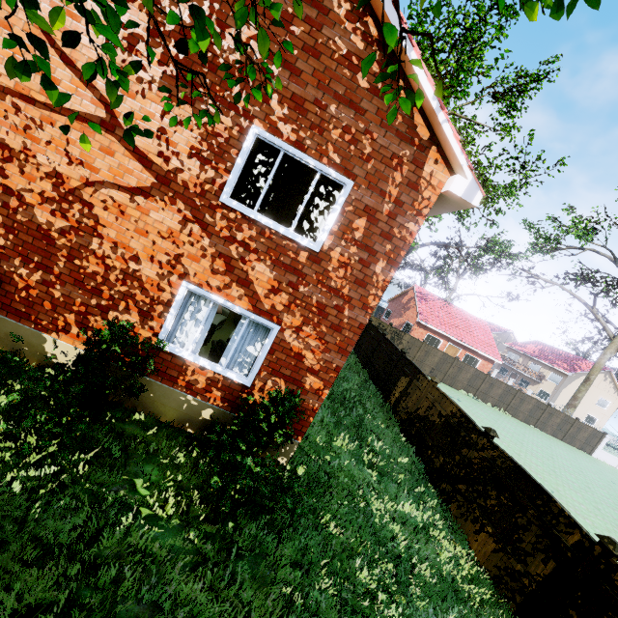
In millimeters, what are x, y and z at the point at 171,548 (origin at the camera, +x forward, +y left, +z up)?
(3932, 1751, -3053)

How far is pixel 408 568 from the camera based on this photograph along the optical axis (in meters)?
5.68

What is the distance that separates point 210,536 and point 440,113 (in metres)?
7.48

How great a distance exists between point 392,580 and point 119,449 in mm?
5153

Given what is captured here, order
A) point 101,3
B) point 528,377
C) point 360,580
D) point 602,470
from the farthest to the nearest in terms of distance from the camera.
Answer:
point 528,377 → point 602,470 → point 360,580 → point 101,3

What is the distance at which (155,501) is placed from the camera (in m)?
4.58

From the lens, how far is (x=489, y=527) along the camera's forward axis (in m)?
6.93

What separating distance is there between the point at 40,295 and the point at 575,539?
10.6 metres

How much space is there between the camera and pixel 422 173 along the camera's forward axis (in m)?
5.63

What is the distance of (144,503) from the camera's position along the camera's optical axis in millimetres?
4523

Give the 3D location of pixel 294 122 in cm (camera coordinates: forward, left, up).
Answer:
(534, 24, 323)

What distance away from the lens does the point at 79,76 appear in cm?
503

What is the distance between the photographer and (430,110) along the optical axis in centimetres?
525

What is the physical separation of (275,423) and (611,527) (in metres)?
17.2

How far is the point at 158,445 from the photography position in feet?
18.2

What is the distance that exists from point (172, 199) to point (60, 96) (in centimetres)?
333

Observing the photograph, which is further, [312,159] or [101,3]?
[312,159]

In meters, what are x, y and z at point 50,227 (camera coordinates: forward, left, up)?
(5.46, 4.57, 1.44)

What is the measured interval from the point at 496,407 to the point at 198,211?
99.3 ft

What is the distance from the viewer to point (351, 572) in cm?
512

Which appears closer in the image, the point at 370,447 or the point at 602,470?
the point at 370,447

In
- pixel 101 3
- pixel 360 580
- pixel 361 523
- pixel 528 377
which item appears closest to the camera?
pixel 101 3

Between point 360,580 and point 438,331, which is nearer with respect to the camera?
point 360,580
